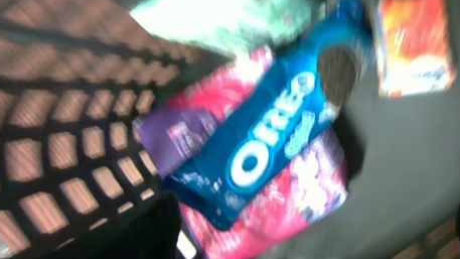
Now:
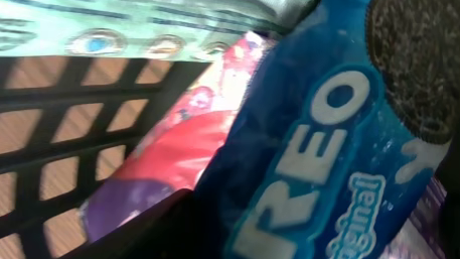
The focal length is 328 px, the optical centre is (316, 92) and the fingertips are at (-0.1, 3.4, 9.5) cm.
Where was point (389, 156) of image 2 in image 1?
[318, 107]
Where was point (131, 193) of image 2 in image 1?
[182, 113]
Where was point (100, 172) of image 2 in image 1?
[138, 106]
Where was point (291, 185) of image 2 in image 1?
[279, 111]
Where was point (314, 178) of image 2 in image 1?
[290, 111]
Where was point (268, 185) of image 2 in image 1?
[269, 109]
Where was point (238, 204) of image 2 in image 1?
[254, 115]
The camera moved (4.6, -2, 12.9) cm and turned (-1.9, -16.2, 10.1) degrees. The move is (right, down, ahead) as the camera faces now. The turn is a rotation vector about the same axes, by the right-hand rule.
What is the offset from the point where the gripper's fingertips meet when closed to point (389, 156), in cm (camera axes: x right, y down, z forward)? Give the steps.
In image 1: (318, 107)
Lens distortion: small
Corrected for the turn = (318, 107) rotated by (1.9, 16.2, -10.1) degrees = (415, 87)
Shift in y = 87 - 156 = -69 px
Pixels from centre = 87 - 92 = -5 px
Depth = (focal length * move down - pixels from centre * move ahead) / shift = (328 * (-2) - (-5) * 12.9) / (-69) = (-656 - (-64.5)) / (-69) = -591.5 / (-69) = 8.6 cm
Right of the camera = (x - centre x) * depth / focal length = (389 - 316) * 8.6 / 328 = 1.9 cm
Down from the camera = (y - centre y) * depth / focal length = (156 - 92) * 8.6 / 328 = 1.7 cm
Offset = (right, down, depth) - fingertips = (1.9, 1.7, 8.6) - (-0.1, 3.4, 9.5) = (2.0, -1.7, -0.9) cm
Between the fingers? no
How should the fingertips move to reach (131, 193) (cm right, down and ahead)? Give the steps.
In image 1: (182, 113)
Lens distortion: small
Corrected for the turn = (182, 113) rotated by (1.9, 16.2, -10.1) degrees = (285, 115)
Shift in x = 285 - 131 = 154 px
Pixels from centre = 285 - 316 = -31 px
Depth = (focal length * move right - pixels from centre * move ahead) / shift = (328 * 4.6 - (-31) * 12.9) / 154 = (1508.8 - (-399.9)) / 154 = 1908.7 / 154 = 12.4 cm
Right of the camera = (x - centre x) * depth / focal length = (131 - 316) * 12.4 / 328 = -7.0 cm
Down from the camera = (y - centre y) * depth / focal length = (193 - 92) * 12.4 / 328 = 3.8 cm
Offset = (right, down, depth) - fingertips = (-7.0, 3.8, 12.4) - (-0.1, 3.4, 9.5) = (-6.9, 0.4, 2.9) cm
Between the fingers? no
